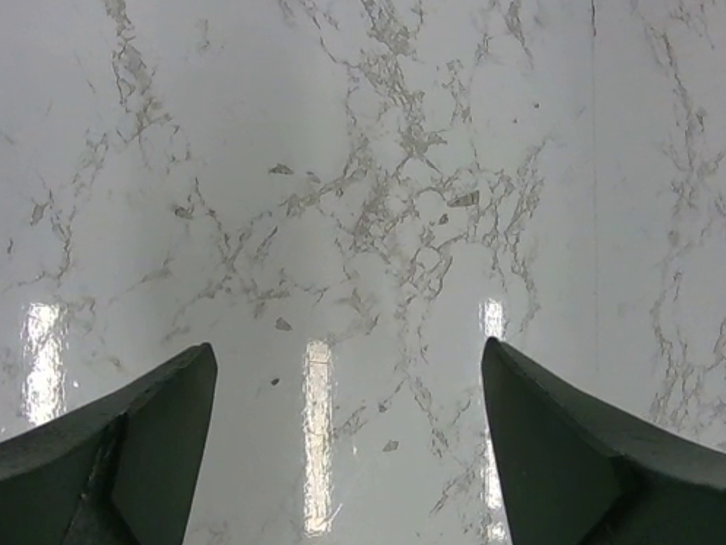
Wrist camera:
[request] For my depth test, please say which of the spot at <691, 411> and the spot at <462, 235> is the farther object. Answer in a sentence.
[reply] The more distant is the spot at <691, 411>.
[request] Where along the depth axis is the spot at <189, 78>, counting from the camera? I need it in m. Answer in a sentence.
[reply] It's roughly 0.321 m from the lens.
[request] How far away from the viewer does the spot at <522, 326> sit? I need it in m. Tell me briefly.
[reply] About 0.399 m from the camera.
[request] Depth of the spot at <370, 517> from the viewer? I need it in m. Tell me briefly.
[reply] About 0.351 m from the camera.
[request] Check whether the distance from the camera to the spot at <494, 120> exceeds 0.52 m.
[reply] no
